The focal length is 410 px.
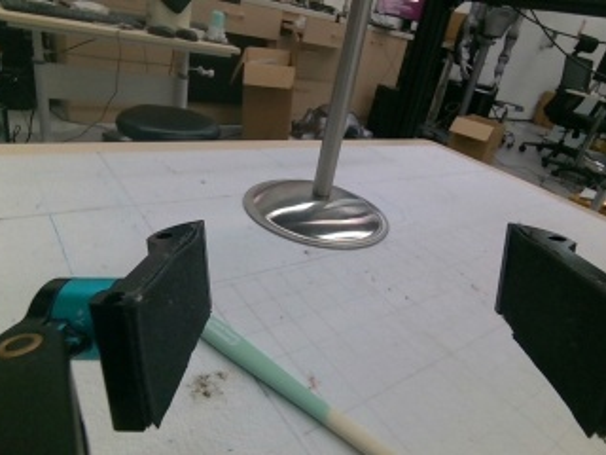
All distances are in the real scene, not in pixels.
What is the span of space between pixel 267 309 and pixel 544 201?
525 millimetres

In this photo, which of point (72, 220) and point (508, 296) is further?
point (72, 220)

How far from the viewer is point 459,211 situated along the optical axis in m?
0.503

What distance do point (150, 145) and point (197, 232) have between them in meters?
0.456

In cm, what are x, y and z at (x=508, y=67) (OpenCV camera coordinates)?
(199.9, -155.8, 392.1)

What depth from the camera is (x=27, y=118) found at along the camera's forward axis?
2.191 m

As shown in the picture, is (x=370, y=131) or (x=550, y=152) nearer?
(x=370, y=131)

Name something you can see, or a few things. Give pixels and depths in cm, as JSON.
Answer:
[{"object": "handle", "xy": [279, 380], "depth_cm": 22.0}]

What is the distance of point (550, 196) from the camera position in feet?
2.096

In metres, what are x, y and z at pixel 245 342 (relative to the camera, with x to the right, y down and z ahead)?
(-0.033, 0.066, 0.238)

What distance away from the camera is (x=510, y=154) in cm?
354.2

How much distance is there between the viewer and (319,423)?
0.204m

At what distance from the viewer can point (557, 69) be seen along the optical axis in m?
3.852

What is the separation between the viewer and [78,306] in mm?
73

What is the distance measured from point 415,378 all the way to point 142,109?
4.437 feet

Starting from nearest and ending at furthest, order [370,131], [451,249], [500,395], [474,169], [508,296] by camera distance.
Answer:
[508,296] < [500,395] < [451,249] < [474,169] < [370,131]

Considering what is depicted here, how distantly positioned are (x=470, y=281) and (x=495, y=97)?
12.961 ft

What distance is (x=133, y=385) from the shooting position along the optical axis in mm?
67
